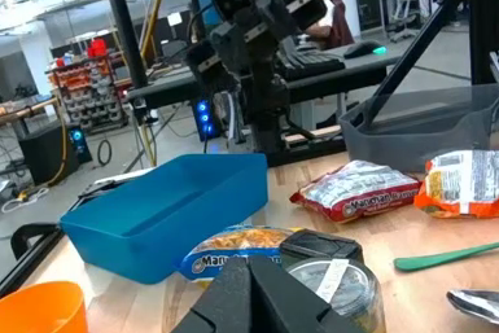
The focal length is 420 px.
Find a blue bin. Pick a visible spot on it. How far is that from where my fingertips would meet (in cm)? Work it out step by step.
Where the fingertips would meet: at (244, 273), depth ≈ 11.0 cm
Blue bin: at (148, 213), depth ≈ 66.4 cm
Ahead = object depth - fingertip depth = 66.4 - 11.0 = 55.4 cm
Right of the fingertips ≈ -10.1 cm
Down from the fingertips ≈ 0.2 cm
Total distance = sqrt(ahead^2 + right^2 + down^2) = sqrt(55.4^2 + (-10.1)^2 + 0.2^2) = 56.3 cm
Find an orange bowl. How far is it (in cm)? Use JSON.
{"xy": [27, 329], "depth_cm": 43.8}
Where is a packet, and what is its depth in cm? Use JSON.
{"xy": [477, 184], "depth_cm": 43.1}
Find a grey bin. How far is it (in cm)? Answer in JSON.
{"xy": [419, 136], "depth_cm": 54.3}
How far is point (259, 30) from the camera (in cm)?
54.5
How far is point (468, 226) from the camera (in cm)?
42.4
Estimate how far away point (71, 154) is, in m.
4.60
